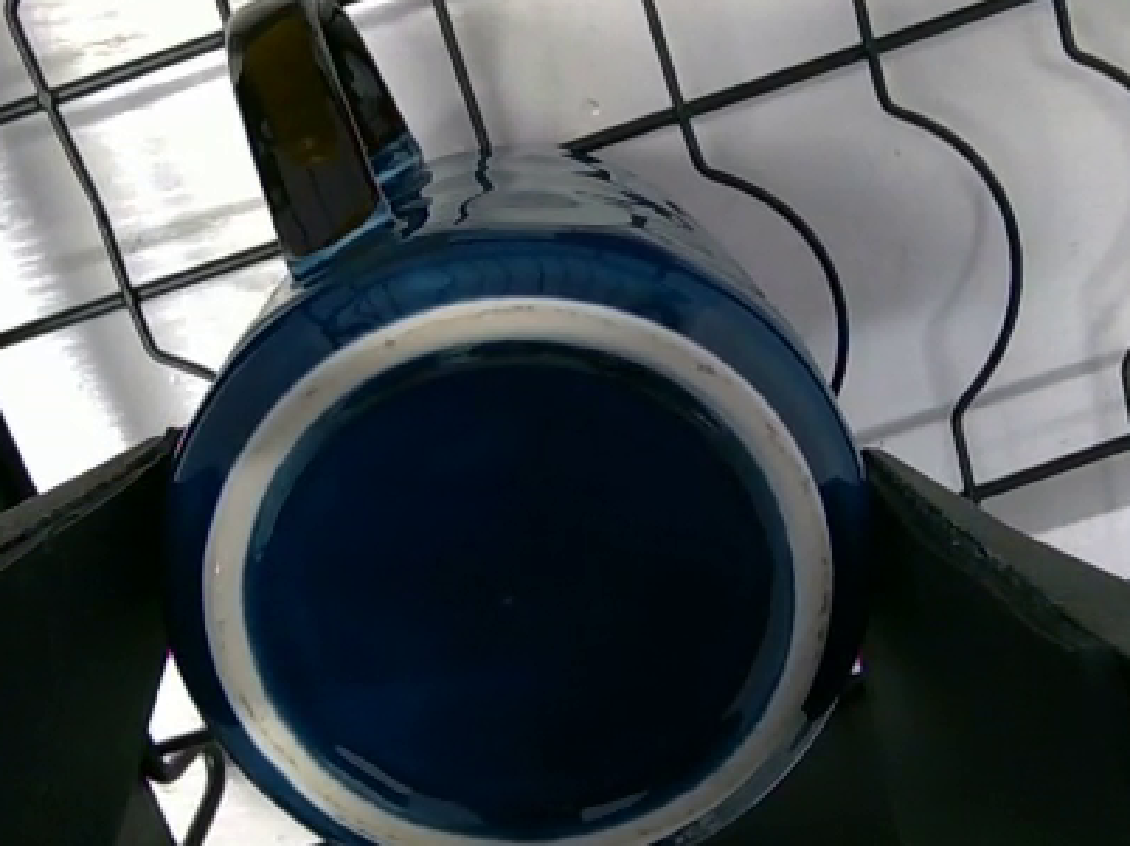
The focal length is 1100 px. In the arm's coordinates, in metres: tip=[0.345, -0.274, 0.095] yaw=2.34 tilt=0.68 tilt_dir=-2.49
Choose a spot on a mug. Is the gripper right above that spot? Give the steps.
Mug: at (518, 484)
Going straight down, the gripper lands at: (517, 466)
Error right in the picture ≈ -0.002 m
Error up in the picture ≈ 0.007 m
Picture right, in the arm's axes = (cos(yaw), sin(yaw)) = (cos(2.34), sin(2.34)) = (-0.696, 0.718)
Picture up, in the arm's axes = (-sin(yaw), cos(yaw)) = (-0.718, -0.696)
Move = error right × picture right + error up × picture up = -0.002 × (-0.696, 0.718) + 0.007 × (-0.718, -0.696) = (-0.004, -0.006) m
Goal = tip + move = (0.345, -0.274) + (-0.004, -0.006) = (0.341, -0.280) m
Length of the move = √((-0.004)² + (-0.006)²) = 0.007 m
Lined up (within 0.02 m)? 0.007 < 0.02, so yes
